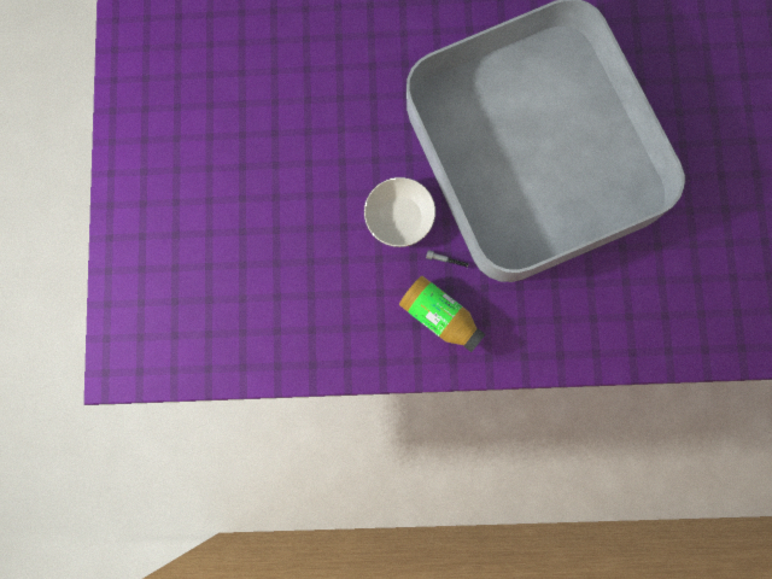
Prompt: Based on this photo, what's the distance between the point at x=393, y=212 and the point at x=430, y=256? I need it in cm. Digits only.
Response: 8.0

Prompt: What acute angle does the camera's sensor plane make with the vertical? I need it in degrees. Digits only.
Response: 80

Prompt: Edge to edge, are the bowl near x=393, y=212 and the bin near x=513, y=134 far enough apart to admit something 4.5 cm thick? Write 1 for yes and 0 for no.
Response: 0

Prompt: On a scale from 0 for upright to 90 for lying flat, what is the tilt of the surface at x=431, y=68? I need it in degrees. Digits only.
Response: 0

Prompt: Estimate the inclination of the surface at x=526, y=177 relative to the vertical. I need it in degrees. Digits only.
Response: 90

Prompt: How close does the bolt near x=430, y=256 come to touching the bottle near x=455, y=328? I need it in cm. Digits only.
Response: 3.0

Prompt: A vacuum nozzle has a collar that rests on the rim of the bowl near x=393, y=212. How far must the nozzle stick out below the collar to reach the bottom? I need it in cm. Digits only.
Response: 2.9

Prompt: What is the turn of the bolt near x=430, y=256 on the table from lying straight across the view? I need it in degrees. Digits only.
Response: 16

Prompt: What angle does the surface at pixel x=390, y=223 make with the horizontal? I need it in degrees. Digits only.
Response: 0

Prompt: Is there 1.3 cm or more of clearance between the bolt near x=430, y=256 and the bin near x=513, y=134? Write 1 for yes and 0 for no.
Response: 0

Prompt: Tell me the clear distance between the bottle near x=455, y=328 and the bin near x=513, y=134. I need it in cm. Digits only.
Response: 5.7

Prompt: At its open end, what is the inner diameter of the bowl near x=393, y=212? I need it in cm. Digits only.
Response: 9.1

